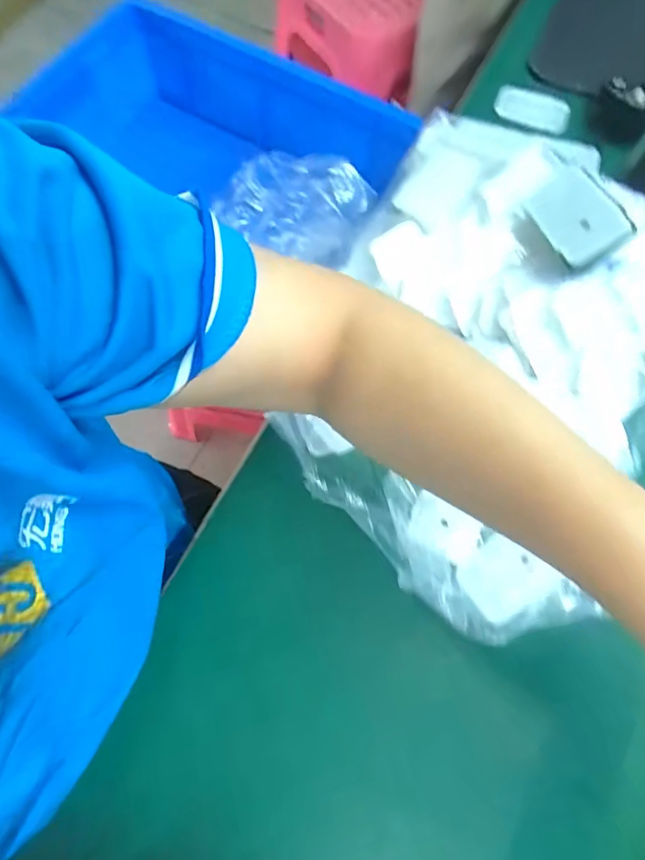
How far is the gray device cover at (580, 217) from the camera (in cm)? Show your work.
Endpoints: (555, 169), (618, 247)
Physical size ~ 7.1 cm
Apparent size = sqrt((618 - 555)**2 + (247 - 169)**2) = 100 px
Focal length ~ 460 px
Distance from the camera = focal length * physical size / apparent size = 460 * 7.1 / 100 = 32.7 cm
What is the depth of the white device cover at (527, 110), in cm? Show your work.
Endpoints: (494, 101), (569, 120)
Physical size ~ 7.8 cm
Apparent size = sqrt((569 - 494)**2 + (120 - 101)**2) = 77 px
Distance from the camera = focal length * physical size / apparent size = 460 * 7.8 / 77 = 46.6 cm
